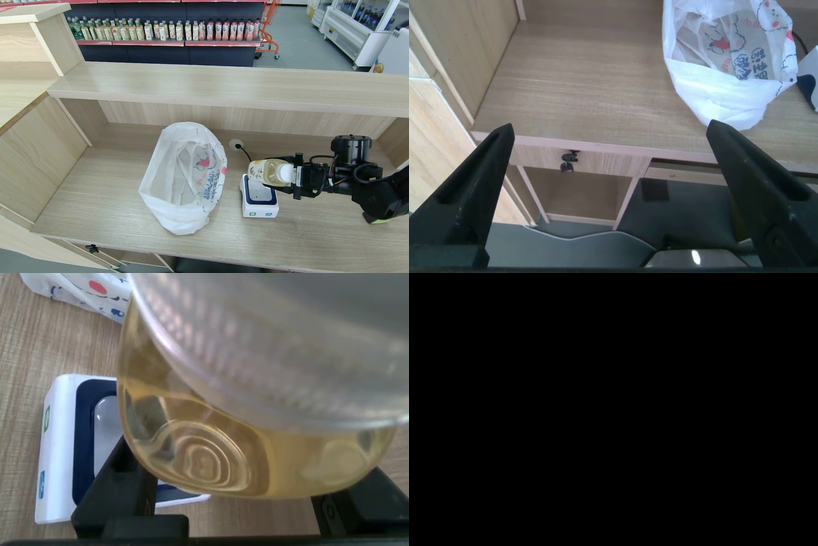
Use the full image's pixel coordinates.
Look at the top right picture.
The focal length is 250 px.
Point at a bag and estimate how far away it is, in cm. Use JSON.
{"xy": [730, 61], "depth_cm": 51.8}
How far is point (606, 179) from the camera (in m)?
1.006
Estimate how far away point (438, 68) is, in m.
0.333
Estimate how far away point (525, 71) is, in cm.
49.3
